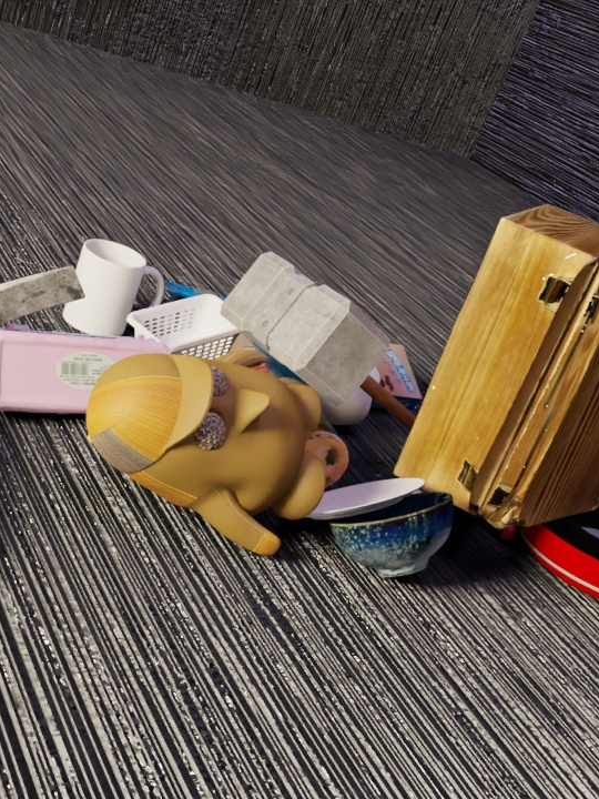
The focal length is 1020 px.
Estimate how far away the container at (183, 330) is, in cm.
116.8
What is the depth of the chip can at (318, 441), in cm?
108.8
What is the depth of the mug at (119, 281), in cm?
118.7
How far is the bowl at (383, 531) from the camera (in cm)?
92.5
